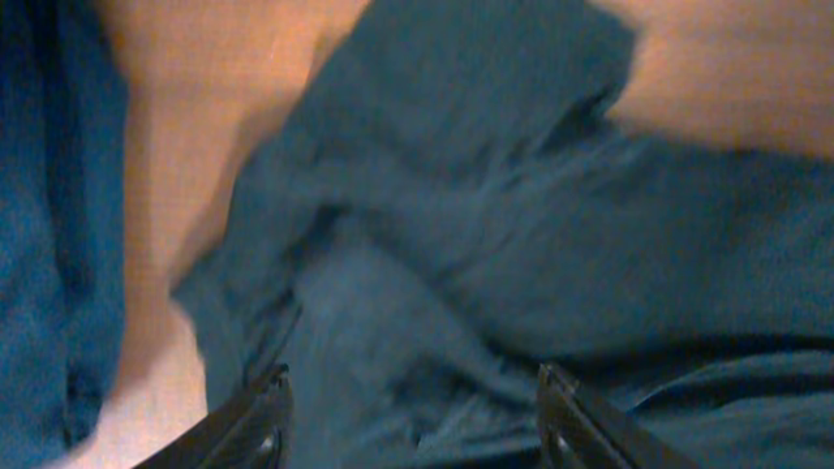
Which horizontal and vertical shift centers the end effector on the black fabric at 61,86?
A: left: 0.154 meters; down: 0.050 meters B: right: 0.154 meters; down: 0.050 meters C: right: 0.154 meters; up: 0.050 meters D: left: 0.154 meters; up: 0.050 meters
D
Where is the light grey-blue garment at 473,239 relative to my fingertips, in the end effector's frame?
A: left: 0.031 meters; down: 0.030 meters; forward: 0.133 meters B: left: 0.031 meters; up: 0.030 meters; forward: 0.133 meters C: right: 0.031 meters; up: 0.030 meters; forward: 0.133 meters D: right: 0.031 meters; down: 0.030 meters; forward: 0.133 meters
D
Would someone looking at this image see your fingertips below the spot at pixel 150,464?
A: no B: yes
A
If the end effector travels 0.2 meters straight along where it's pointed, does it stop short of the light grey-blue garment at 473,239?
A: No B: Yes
A
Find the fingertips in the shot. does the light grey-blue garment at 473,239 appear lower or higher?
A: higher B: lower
A
